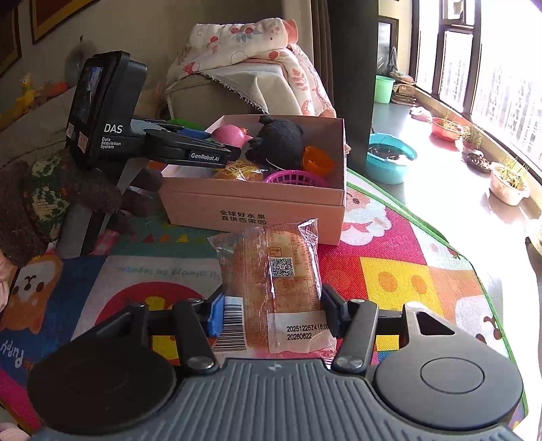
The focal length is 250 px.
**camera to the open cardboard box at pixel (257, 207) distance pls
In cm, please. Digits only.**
23.9

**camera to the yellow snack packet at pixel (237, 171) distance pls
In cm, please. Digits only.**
29.0

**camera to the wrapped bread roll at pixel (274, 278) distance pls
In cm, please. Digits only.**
11.7

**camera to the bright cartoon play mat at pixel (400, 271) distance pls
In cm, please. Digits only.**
23.4

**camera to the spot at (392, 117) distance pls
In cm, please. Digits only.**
208.9

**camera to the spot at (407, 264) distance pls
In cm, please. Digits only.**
24.3

